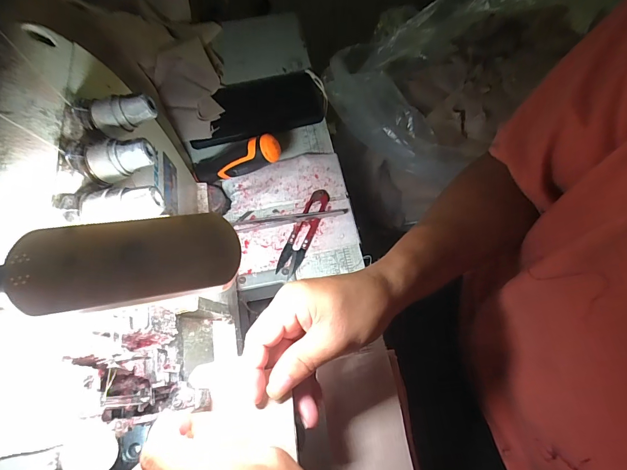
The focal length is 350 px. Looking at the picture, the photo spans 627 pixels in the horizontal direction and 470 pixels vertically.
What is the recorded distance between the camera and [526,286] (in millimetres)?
304

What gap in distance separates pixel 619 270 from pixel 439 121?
12.10 inches

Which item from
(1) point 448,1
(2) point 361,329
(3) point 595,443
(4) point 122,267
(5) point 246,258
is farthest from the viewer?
(1) point 448,1

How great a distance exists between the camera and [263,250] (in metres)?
0.371

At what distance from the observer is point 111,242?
0.131 metres

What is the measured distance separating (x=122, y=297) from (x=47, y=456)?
0.074 m

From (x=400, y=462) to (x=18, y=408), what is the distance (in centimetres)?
26.0

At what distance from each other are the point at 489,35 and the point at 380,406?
460mm

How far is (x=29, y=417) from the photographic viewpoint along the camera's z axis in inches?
5.39

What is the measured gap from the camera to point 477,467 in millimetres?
435

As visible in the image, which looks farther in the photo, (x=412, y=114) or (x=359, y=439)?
(x=412, y=114)

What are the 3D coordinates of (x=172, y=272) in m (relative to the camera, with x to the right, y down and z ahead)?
(-0.054, 0.014, 0.135)

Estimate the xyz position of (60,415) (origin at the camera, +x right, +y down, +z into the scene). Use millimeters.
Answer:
(-106, 76, 148)

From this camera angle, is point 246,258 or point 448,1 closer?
point 246,258

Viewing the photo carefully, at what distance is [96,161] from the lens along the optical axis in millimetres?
191

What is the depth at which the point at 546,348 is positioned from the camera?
11.70 inches

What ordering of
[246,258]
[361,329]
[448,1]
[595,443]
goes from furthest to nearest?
[448,1], [246,258], [595,443], [361,329]

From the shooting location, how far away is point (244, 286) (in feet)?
1.181

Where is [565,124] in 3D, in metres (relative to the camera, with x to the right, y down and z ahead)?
(0.171, -0.075, 0.240)

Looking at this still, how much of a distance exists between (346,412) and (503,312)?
178 millimetres

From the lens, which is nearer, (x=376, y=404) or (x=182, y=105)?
(x=376, y=404)

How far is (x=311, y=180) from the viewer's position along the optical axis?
15.94 inches

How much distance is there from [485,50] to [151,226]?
18.67 inches
